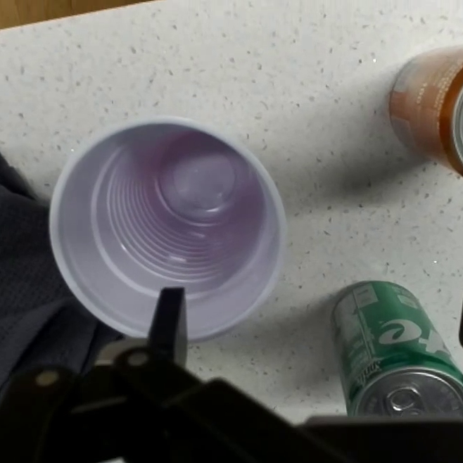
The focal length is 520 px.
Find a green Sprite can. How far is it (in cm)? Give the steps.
Location: (402, 378)
Edges: (340, 365), (444, 346)
Apparent span = sqrt((444 - 340)^2 + (365 - 346)^2) = 106 px
Physical span ≈ 5.0 cm
Depth = focal length * physical span / apparent span = 520 * 5.0 / 106 = 24.5 cm
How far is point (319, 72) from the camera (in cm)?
29.8
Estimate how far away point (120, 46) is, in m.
0.30
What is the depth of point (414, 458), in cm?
8.7
